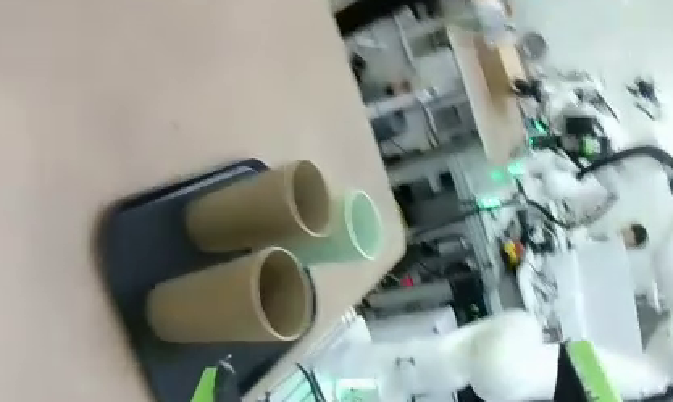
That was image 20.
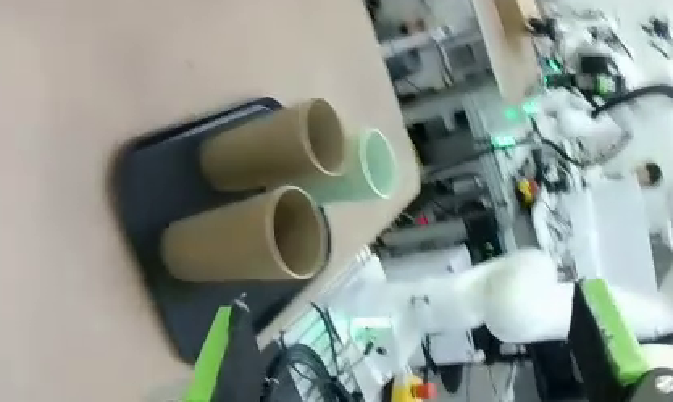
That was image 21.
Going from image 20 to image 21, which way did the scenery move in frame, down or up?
up
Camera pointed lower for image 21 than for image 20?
yes
